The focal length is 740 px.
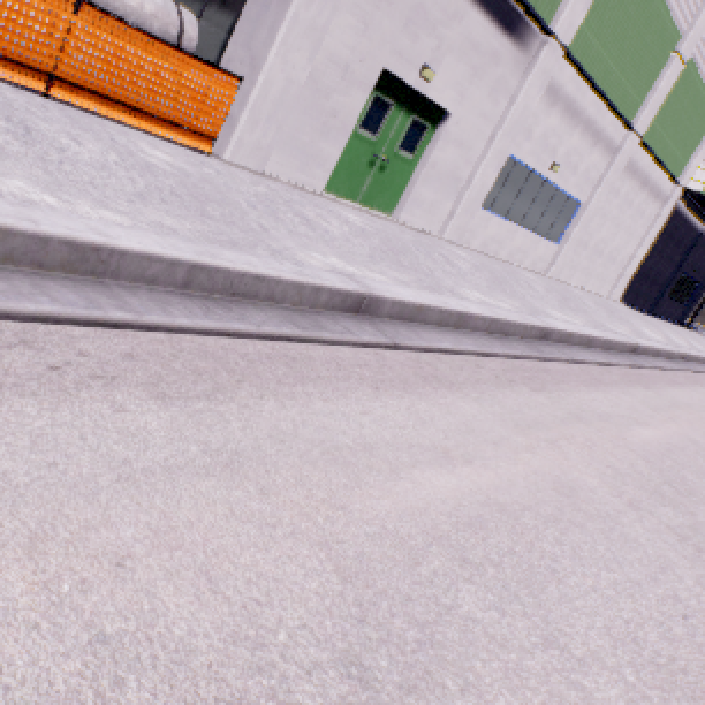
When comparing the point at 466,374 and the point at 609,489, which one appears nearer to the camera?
the point at 609,489

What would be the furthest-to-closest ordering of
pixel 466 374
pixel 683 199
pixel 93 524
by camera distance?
1. pixel 683 199
2. pixel 466 374
3. pixel 93 524

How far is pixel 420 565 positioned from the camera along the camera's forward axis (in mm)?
2761

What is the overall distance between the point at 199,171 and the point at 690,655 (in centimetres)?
796

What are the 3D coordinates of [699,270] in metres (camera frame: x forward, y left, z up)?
(42.71, -18.47, 4.59)

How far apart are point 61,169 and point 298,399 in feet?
13.6

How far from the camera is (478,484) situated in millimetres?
3846

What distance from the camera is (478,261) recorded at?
17.1 m

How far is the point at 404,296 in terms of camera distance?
6.30 meters

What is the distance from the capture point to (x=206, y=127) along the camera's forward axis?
34.9 ft

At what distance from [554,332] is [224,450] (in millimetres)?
7659

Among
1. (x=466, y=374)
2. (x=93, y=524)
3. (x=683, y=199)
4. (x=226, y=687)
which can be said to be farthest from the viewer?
(x=683, y=199)

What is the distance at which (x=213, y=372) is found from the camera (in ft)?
11.3

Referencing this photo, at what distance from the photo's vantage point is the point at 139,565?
6.38ft

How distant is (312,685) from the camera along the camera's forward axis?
1896mm

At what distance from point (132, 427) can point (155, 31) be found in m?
9.70

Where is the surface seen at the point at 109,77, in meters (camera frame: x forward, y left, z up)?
(8.99, 3.15, 3.56)

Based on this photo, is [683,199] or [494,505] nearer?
[494,505]

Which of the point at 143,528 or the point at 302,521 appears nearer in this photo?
the point at 143,528

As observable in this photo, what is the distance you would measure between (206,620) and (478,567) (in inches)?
54.6

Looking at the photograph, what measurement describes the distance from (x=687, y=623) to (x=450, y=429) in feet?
4.87

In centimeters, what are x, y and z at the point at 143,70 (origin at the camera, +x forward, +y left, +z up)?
(933, 279, 376)

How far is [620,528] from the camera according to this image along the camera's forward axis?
435 centimetres
